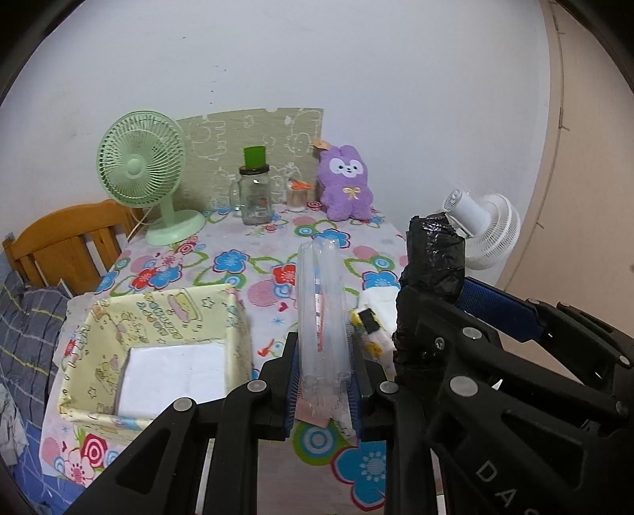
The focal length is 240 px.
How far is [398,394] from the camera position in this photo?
0.228 feet

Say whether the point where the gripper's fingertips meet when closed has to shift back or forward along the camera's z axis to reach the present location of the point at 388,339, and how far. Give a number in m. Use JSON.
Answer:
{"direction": "forward", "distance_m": 0.125}

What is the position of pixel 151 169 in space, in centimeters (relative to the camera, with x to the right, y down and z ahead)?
(-32.2, -20.6, 35.0)

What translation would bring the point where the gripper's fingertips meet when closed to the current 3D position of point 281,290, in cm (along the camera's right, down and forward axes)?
(-6.0, -1.2, 25.4)

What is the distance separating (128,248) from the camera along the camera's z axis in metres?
0.48

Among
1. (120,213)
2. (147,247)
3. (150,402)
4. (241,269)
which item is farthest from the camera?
(120,213)

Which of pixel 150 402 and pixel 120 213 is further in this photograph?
pixel 120 213

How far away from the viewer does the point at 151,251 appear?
46.7cm

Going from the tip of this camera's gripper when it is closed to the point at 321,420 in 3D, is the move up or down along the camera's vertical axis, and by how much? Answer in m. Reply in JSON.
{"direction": "down", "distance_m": 0.114}

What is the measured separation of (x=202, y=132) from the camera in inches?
20.08

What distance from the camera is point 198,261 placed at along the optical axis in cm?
44.2

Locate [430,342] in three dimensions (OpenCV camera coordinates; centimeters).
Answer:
(4.3, 2.5, 8.5)

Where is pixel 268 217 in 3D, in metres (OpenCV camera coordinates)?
(-0.123, -0.145, 0.571)

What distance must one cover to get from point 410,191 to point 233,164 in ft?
1.86

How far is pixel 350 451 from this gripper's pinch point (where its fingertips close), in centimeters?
15.8

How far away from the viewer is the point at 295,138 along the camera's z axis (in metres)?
0.58

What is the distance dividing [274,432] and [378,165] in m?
0.75

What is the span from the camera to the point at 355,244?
50.8 cm

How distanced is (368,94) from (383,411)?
0.73 meters

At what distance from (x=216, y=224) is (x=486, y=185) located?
1.00 m

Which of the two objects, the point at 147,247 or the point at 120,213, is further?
the point at 120,213

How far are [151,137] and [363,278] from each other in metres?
0.48

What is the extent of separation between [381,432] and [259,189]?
0.54m

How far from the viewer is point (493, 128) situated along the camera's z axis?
0.62 metres

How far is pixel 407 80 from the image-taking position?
1.665 feet

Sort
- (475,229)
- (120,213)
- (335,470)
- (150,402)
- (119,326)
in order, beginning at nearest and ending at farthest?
(335,470) < (150,402) < (119,326) < (120,213) < (475,229)

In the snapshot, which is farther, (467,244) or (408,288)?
(467,244)
